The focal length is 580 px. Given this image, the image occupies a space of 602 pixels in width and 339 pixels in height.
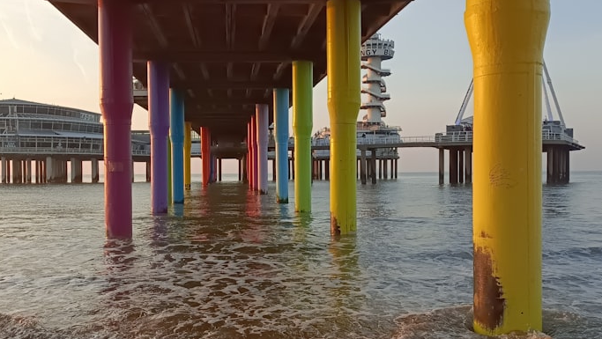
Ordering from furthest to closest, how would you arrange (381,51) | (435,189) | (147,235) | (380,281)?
(381,51), (435,189), (147,235), (380,281)

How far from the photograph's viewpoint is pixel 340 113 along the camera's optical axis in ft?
45.1

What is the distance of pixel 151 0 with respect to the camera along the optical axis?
12818mm

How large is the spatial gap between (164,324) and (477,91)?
3.42m

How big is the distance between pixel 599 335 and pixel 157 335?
378 centimetres

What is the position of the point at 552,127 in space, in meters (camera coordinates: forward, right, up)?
(66.96, 27.77, 4.63)

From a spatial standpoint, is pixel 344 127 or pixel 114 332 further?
pixel 344 127

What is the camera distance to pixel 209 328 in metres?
5.10

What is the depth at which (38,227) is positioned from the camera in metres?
16.1

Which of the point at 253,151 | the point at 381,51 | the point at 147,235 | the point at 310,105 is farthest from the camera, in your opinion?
the point at 381,51

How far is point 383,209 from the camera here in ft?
83.4

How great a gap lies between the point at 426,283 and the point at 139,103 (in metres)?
25.8

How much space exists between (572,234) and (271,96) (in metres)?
21.6

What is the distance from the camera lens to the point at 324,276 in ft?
26.8

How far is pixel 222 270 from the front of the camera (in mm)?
8582

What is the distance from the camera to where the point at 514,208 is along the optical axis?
4.68 meters

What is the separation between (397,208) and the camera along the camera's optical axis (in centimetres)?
2611

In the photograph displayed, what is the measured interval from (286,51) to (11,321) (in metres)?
16.3

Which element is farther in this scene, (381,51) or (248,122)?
(381,51)

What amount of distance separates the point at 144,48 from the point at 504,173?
55.3 ft

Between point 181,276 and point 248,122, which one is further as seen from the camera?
point 248,122

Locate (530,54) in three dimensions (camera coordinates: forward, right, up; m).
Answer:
(4.71, 1.78, 0.90)

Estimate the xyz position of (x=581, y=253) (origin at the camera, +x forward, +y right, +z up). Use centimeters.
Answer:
(1143, 532, -161)
